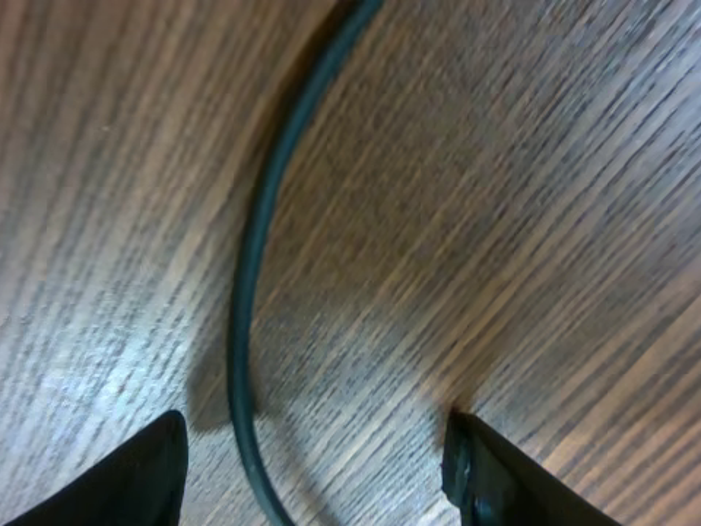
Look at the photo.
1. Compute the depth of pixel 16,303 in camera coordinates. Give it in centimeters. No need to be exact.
It's 9 cm away.
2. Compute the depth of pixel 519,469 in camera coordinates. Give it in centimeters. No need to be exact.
It's 7 cm away.
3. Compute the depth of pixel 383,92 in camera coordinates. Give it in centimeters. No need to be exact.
It's 8 cm away.
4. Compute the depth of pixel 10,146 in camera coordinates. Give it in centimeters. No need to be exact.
It's 8 cm away.
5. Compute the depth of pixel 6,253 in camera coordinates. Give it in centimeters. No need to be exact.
It's 9 cm away.
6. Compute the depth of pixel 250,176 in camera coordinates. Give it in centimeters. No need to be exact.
It's 8 cm away.
